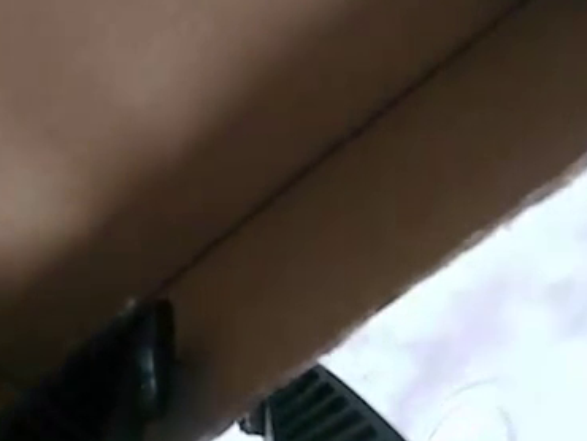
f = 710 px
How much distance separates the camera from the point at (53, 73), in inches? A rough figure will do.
~6 in

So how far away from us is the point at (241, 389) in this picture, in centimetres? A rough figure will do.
~12 cm

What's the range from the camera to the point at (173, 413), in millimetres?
~125 mm

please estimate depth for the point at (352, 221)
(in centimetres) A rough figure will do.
~14 cm

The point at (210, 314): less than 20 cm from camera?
Yep

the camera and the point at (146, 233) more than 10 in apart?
Nope

